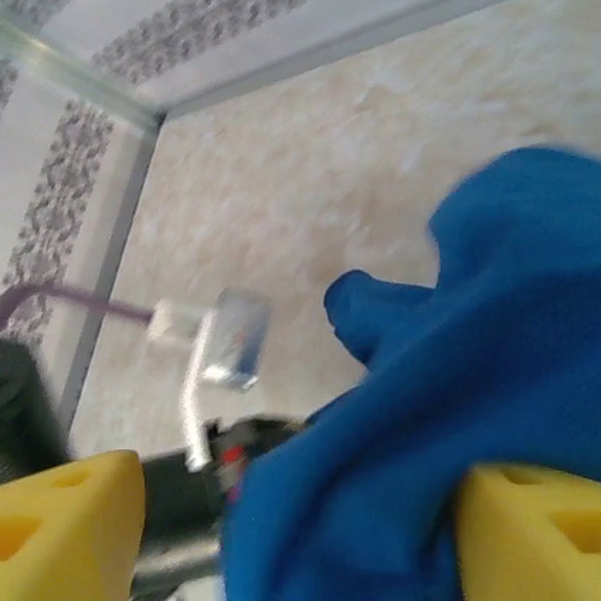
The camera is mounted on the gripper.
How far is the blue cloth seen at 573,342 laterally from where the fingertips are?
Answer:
0.042 meters right
